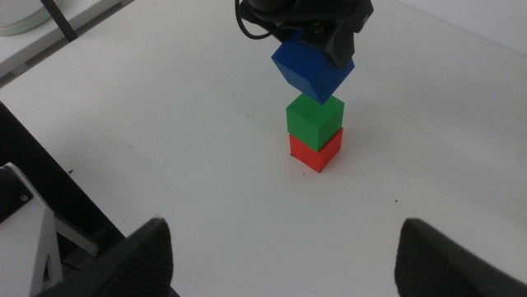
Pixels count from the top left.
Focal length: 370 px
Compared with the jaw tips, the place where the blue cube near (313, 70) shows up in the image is higher.
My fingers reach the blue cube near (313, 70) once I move 35 mm to the right, 27 mm up and 214 mm forward.
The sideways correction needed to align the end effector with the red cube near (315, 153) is 59 mm to the right.
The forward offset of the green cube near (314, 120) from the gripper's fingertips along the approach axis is 311 mm.
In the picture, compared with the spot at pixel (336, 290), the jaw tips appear higher.
